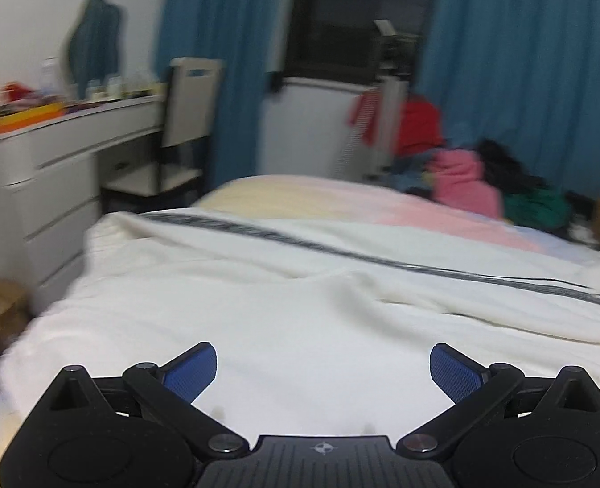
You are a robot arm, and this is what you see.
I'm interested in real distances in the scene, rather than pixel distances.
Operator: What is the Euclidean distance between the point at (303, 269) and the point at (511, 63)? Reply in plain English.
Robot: Roughly 6.4 ft in a straight line.
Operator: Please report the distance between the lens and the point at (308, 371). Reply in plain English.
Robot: About 0.9 ft from the camera.
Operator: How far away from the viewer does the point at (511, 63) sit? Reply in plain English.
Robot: It's 4.8 ft away.
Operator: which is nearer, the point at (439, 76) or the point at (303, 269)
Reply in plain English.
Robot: The point at (303, 269), it seems.
